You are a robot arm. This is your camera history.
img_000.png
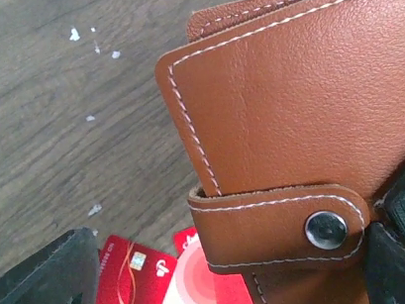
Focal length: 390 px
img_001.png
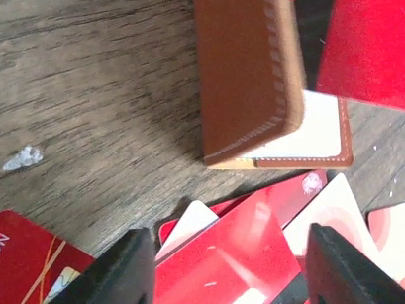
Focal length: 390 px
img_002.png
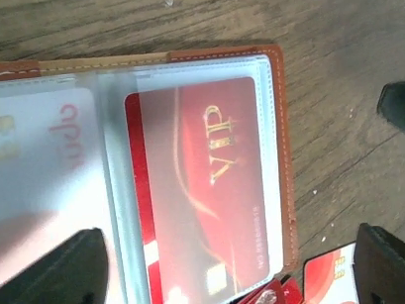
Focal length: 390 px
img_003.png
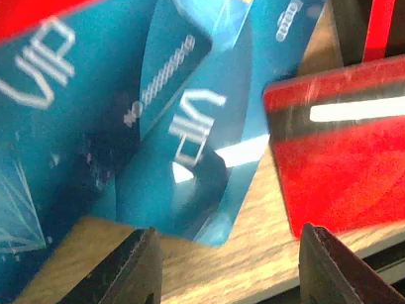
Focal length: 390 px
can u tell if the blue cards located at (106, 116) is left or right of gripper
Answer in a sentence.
With respect to the fingers, the blue cards located at (106, 116) is located on the left.

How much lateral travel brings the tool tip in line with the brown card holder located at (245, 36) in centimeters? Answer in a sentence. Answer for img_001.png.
The left/right displacement of the brown card holder located at (245, 36) relative to the tool tip is 0.3 cm right.

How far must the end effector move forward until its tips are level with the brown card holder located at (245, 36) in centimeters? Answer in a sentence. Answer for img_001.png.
The brown card holder located at (245, 36) lies ahead of the gripper tips, along the gripper axis, by 2.4 cm.

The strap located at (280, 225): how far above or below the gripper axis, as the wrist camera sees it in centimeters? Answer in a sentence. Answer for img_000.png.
On the wrist cam picture, the strap located at (280, 225) is away from where the fingers aim, vertically, by 0.8 cm up.

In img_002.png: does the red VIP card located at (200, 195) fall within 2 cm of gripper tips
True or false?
False.

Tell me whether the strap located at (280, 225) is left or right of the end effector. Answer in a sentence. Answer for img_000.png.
With respect to the fingers, the strap located at (280, 225) is located on the right.

